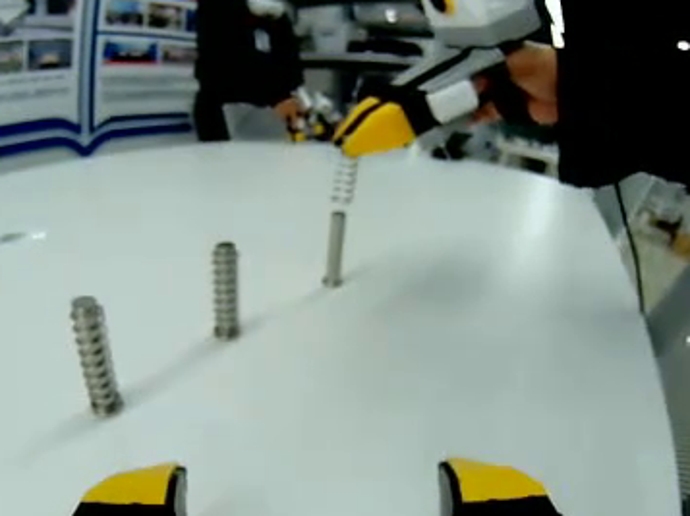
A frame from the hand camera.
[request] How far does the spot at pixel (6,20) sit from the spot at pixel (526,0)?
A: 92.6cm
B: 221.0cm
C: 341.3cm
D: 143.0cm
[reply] B
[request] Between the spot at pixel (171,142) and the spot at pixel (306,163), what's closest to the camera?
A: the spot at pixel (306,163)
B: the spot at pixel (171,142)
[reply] A
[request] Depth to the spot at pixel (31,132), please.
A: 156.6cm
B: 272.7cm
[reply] A
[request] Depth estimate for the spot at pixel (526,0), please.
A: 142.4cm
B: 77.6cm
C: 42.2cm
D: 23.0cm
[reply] D
